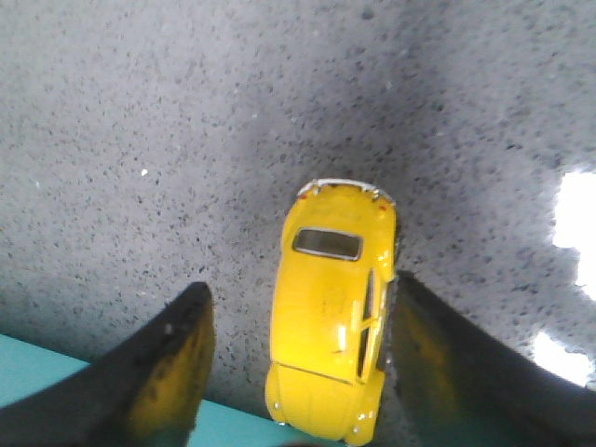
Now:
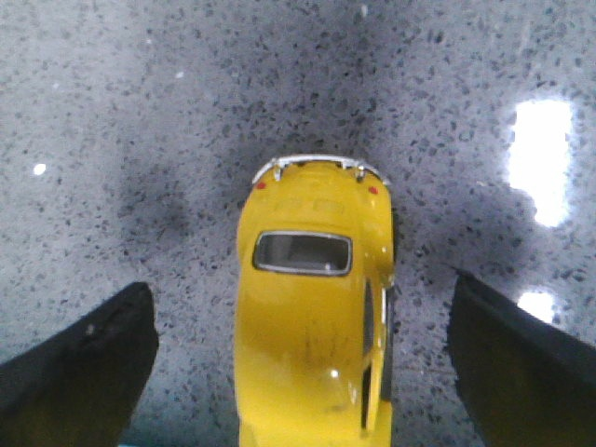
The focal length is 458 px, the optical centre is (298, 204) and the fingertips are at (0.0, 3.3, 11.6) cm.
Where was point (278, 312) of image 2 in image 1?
[306, 280]
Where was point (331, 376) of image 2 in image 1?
[338, 329]
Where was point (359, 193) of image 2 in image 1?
[373, 209]
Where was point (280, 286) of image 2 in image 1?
[309, 263]
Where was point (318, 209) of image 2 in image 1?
[342, 216]
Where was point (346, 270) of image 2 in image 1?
[356, 258]
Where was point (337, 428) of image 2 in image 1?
[338, 368]
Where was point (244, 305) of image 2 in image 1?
[283, 271]
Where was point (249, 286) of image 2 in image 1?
[287, 261]
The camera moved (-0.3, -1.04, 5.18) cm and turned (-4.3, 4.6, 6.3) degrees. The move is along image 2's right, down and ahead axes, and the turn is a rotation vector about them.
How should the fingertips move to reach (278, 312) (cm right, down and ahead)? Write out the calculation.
Match in image 1: (306, 280)
Lens distortion: small
Without the rotation = (306, 280) rotated by (4.3, -4.6, -6.3) degrees = (276, 246)
Shift in y = 246 - 312 = -66 px
Pixels from centre = 246 - 204 = 42 px
Depth = (focal length · move down - pixels from centre · move ahead) / shift = (458 · (-1.04) - 42 · 5.18) / (-66) = (-476.32 - 217.56) / (-66) = -693.88 / (-66) = 10.5 cm
Right of the camera = (x - centre x) · depth / focal length = (278 - 298) · 10.5 / 458 = -0.5 cm
Down from the camera = (y - centre y) · depth / focal length = (312 - 204) · 10.5 / 458 = 2.5 cm
From the fingertips = (right, down, depth) - fingertips = (-0.5, 2.5, 10.5) - (0.0, 3.3, 11.6) = (-0.5, -0.8, -1.1) cm
Would closing now pinch that exact spot? maybe
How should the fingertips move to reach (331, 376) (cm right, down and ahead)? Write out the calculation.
Match in image 1: (338, 329)
Lens distortion: small
Without the rotation = (338, 329) rotated by (4.3, -4.6, -6.3) degrees = (312, 289)
Shift in y = 289 - 376 = -87 px
Pixels from centre = 289 - 204 = 85 px
Depth = (focal length · move down - pixels from centre · move ahead) / shift = (458 · (-1.04) - 85 · 5.18) / (-87) = (-476.32 - 440.3) / (-87) = -916.62 / (-87) = 10.5 cm
Right of the camera = (x - centre x) · depth / focal length = (331 - 298) · 10.5 / 458 = 0.8 cm
Down from the camera = (y - centre y) · depth / focal length = (376 - 204) · 10.5 / 458 = 3.9 cm
From the fingertips = (right, down, depth) - fingertips = (0.8, 3.9, 10.5) - (0.0, 3.3, 11.6) = (0.8, 0.6, -1.1) cm
Would closing now pinch that exact spot? yes
